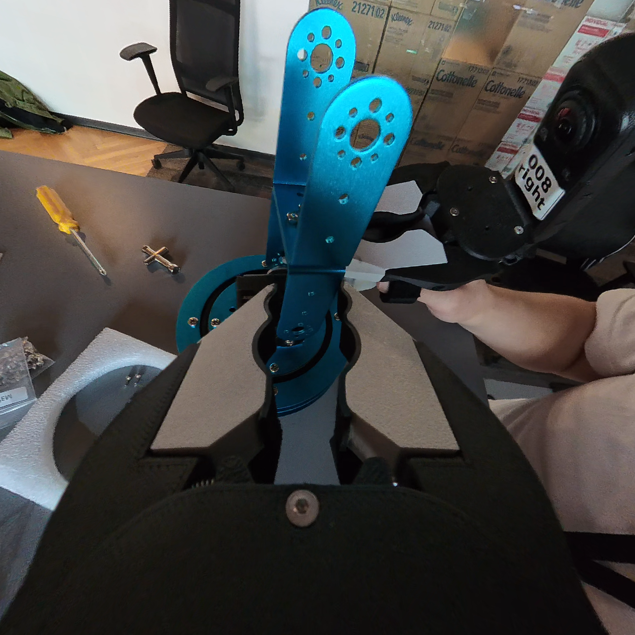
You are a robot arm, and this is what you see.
Distance of point (171, 268) from the lens? -> 0.9 ft
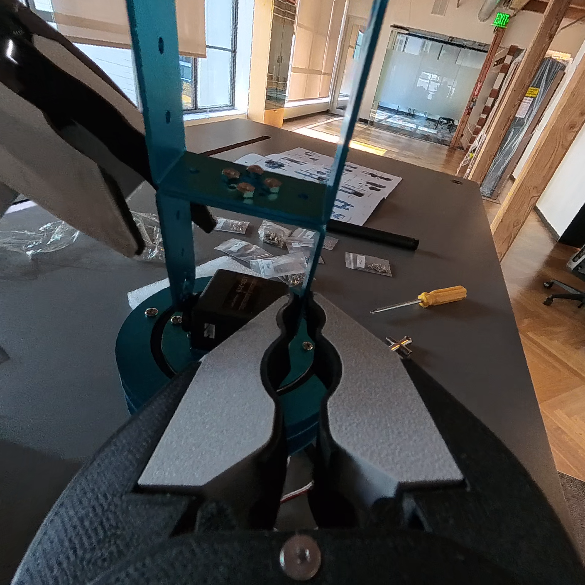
Distance of point (405, 312) from the lens? -> 1.2 ft
